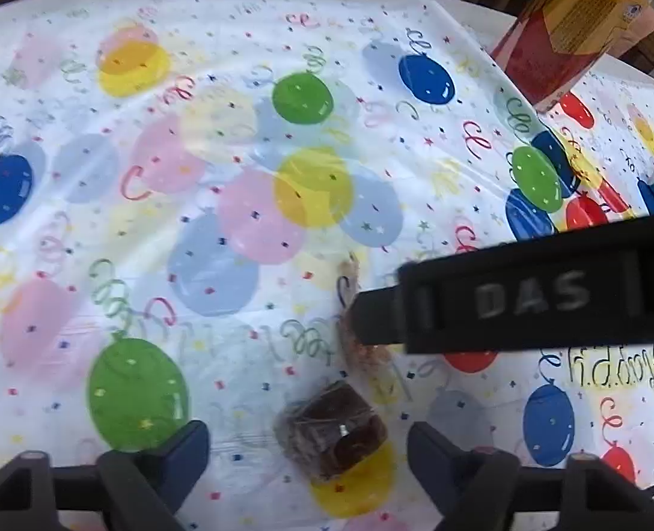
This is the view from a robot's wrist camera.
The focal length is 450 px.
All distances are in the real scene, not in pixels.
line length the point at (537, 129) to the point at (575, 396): 186 millimeters.
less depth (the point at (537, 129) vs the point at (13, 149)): The point at (13, 149).
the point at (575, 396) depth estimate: 226 millimeters.
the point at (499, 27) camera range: 360 millimeters.
